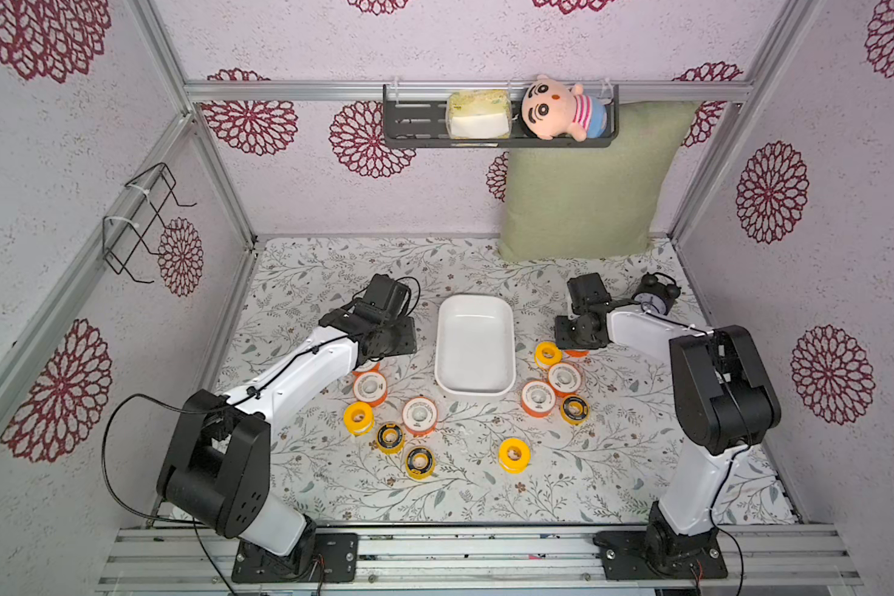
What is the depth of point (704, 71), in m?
0.964
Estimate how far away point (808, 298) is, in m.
0.847
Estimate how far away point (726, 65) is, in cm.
95.3
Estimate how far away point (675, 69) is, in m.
0.954
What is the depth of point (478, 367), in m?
0.973
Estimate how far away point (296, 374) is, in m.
0.525
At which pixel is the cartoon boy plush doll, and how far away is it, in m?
(551, 110), 0.858 m
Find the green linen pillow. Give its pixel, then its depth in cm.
(559, 201), 103.2 cm
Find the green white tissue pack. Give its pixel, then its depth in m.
(472, 115), 0.922 m
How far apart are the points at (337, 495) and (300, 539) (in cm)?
17.3
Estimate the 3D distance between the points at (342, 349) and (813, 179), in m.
0.898
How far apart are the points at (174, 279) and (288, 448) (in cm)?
42.9
